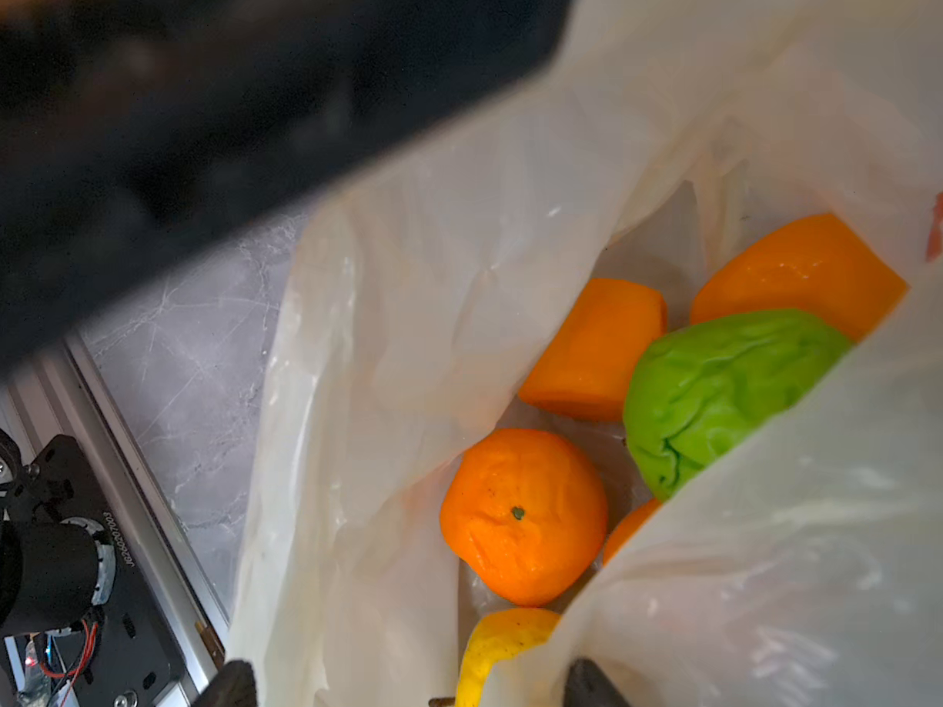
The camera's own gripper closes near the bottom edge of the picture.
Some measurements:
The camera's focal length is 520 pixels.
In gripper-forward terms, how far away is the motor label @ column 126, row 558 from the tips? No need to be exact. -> About 20 cm
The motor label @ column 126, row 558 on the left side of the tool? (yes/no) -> Yes
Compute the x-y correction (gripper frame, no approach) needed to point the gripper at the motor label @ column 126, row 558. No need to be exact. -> 19 cm to the left / 16 cm down
